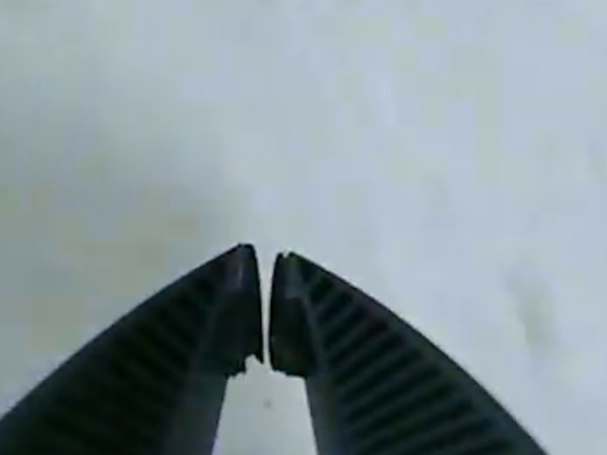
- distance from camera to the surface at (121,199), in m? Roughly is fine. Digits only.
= 0.14
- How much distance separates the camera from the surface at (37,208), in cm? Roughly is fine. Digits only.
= 14
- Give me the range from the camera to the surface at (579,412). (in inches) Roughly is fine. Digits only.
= 6
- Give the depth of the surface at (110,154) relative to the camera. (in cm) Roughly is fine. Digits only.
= 14
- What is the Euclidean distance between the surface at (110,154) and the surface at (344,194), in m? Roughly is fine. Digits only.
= 0.04
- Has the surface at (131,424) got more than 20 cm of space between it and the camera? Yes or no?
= No
